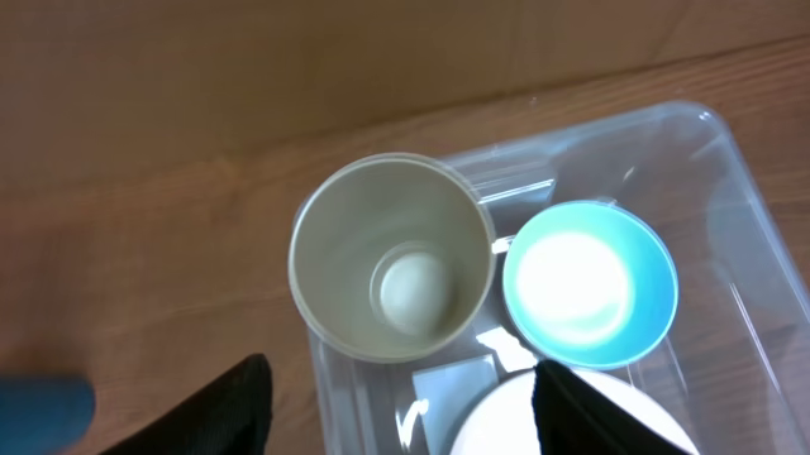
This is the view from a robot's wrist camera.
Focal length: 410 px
[request] Would the separate blue cup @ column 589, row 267 mostly fit inside a crop of the image's right half?
[reply] yes
[request] Would shoving the separate blue cup leftward bring it closer to the middle of the picture?
[reply] yes
